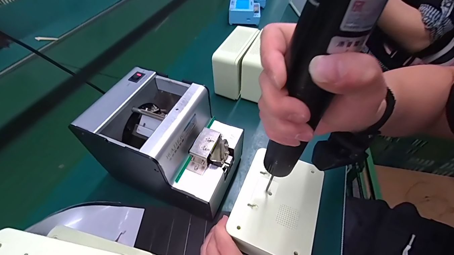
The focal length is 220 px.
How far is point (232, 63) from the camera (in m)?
0.45
